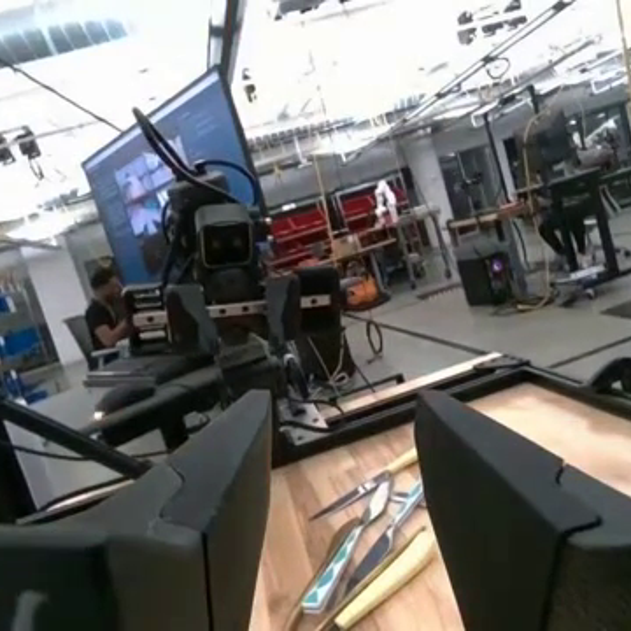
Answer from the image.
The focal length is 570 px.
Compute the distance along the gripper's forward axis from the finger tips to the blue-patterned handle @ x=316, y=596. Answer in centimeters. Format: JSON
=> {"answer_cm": 24.2}
